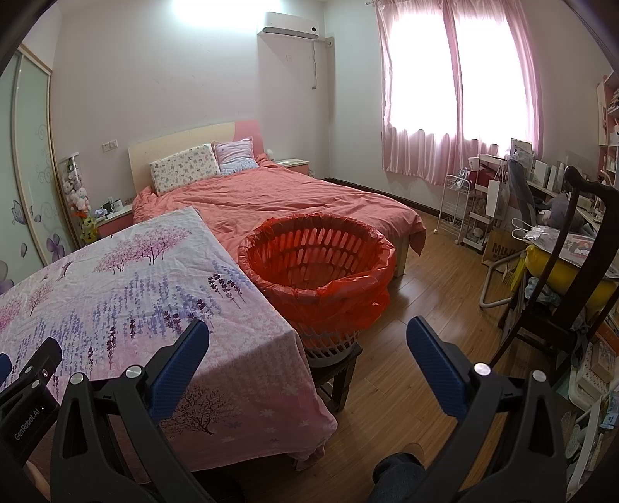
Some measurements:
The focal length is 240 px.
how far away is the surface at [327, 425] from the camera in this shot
Around 0.33 m.
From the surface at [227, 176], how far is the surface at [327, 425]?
Around 2.15 m.
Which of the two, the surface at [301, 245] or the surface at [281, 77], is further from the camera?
The surface at [281, 77].
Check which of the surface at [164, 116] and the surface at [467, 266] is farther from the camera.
The surface at [164, 116].
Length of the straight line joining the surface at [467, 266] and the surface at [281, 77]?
Around 2.80 m.
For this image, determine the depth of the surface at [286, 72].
Around 2.30 m.
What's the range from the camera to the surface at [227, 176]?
Around 2.05 m.
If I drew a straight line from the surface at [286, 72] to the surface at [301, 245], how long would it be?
Around 2.82 m.
